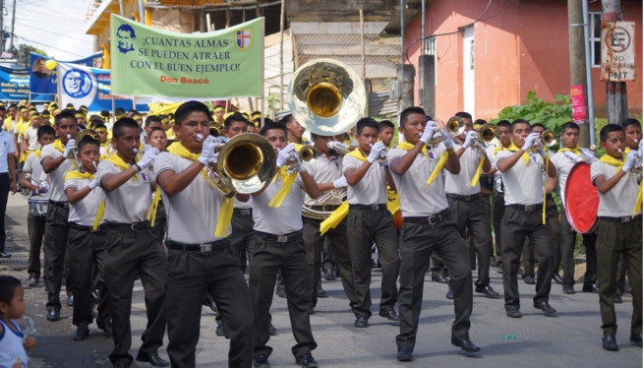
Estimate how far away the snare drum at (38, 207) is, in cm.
1082.0
